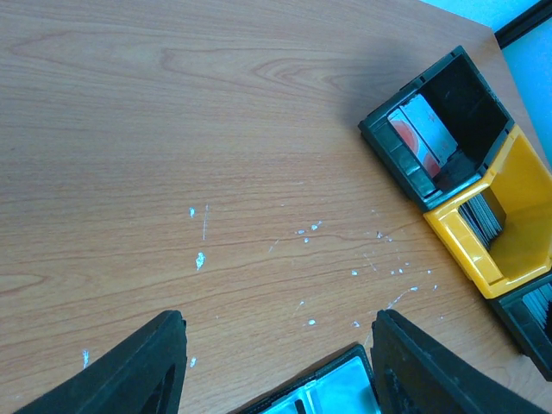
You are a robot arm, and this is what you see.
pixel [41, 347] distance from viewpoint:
19.6 cm
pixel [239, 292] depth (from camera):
26.4 cm
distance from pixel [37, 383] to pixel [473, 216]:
46.6 cm
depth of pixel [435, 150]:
42.3 cm
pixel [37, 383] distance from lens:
19.1 cm
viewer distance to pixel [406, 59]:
48.8 cm
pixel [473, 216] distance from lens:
42.8 cm
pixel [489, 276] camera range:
36.0 cm
